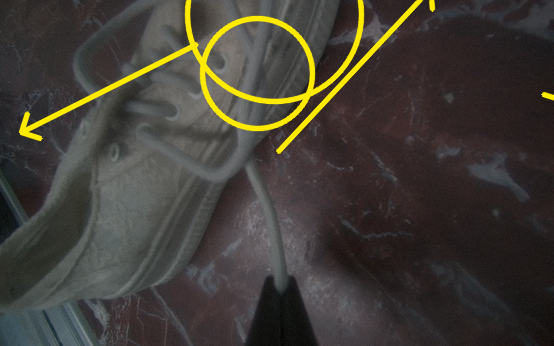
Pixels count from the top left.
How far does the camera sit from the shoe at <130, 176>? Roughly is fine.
102 mm
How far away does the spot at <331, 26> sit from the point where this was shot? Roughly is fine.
111 mm
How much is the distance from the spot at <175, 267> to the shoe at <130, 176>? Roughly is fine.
80 mm
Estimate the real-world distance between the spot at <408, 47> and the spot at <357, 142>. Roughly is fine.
54 mm
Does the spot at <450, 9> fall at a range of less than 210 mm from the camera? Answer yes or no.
yes
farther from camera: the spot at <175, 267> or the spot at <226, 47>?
the spot at <175, 267>
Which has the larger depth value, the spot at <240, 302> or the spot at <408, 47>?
the spot at <240, 302>
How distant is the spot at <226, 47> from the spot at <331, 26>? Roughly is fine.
58 mm
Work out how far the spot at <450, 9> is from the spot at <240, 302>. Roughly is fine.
207 mm
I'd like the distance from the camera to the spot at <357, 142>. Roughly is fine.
122 mm
